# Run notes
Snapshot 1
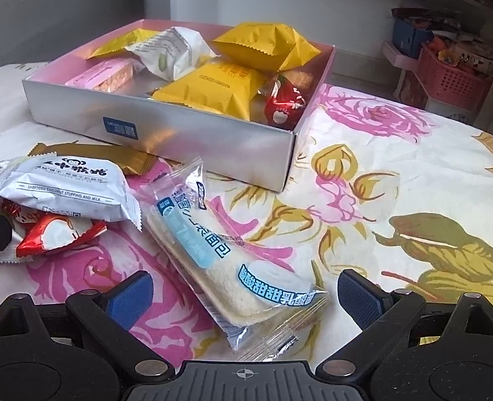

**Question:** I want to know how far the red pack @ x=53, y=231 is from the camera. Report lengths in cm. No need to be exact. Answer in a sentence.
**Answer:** The camera sees the red pack @ x=53, y=231 at a depth of 14 cm.

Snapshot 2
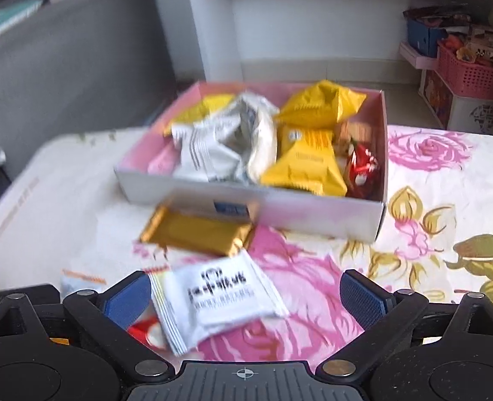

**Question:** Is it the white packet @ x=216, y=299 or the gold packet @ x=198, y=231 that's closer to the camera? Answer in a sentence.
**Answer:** Of the white packet @ x=216, y=299 and the gold packet @ x=198, y=231, nearest the camera position is the white packet.

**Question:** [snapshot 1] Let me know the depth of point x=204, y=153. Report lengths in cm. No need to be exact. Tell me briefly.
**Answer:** Point x=204, y=153 appears at a camera distance of 21 cm.

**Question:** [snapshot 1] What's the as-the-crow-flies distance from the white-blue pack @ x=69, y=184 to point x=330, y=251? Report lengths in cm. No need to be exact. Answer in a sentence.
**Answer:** The Euclidean distance from the white-blue pack @ x=69, y=184 to point x=330, y=251 measures 14 cm.

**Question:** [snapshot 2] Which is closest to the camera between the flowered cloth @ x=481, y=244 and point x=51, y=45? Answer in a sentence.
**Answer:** Of the flowered cloth @ x=481, y=244 and point x=51, y=45, the lower depth value goes to the flowered cloth @ x=481, y=244.

